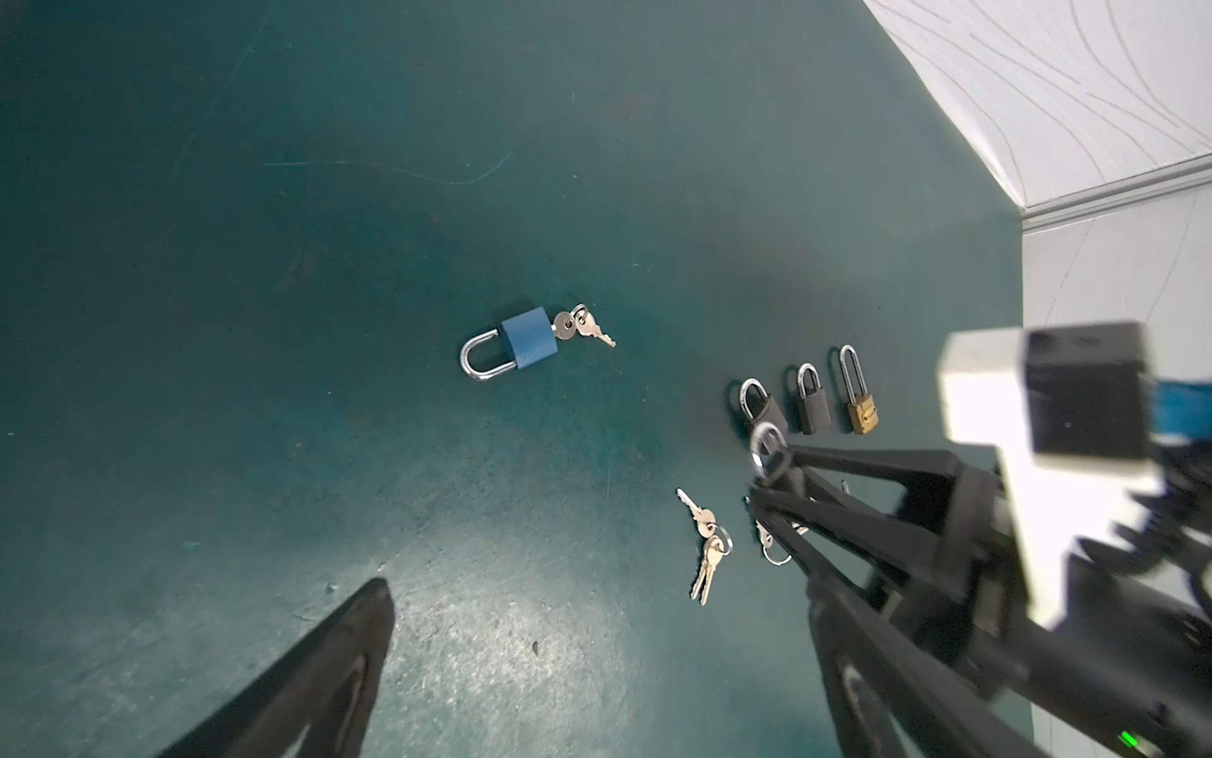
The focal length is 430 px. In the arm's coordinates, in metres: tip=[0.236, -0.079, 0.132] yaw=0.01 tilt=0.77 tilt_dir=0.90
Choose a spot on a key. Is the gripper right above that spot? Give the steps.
Key: pixel (587, 324)
Where the gripper would land: (455, 505)
Error right in the image: about 0.071 m
Error up in the image: about 0.088 m
Image right, in the arm's axes = (cos(yaw), sin(yaw)) = (cos(0.01), sin(0.01)) = (1.000, 0.010)
Image up, in the arm's axes = (-sin(yaw), cos(yaw)) = (-0.010, 1.000)
Move = error right * image right + error up * image up = 0.071 * (1.000, 0.010) + 0.088 * (-0.010, 1.000) = (0.070, 0.089) m
Goal = tip + move = (0.236, -0.079) + (0.070, 0.089) = (0.306, 0.010) m
Distance to move = sqrt(0.070^2 + 0.089^2) = 0.113 m
Lined up (within 0.02 m)? 0.113 >= 0.02, so no
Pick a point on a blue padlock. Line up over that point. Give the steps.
Blue padlock: pixel (528, 330)
Where the gripper would land: (455, 505)
Error right in the image: about 0.031 m
Error up in the image: about 0.081 m
Image right, in the arm's axes = (cos(yaw), sin(yaw)) = (cos(0.01), sin(0.01)) = (1.000, 0.010)
Image up, in the arm's axes = (-sin(yaw), cos(yaw)) = (-0.010, 1.000)
Move = error right * image right + error up * image up = 0.031 * (1.000, 0.010) + 0.081 * (-0.010, 1.000) = (0.030, 0.081) m
Goal = tip + move = (0.236, -0.079) + (0.030, 0.081) = (0.266, 0.002) m
Distance to move = sqrt(0.030^2 + 0.081^2) = 0.086 m
Already lined up (within 0.02 m)? 0.086 >= 0.02, so no
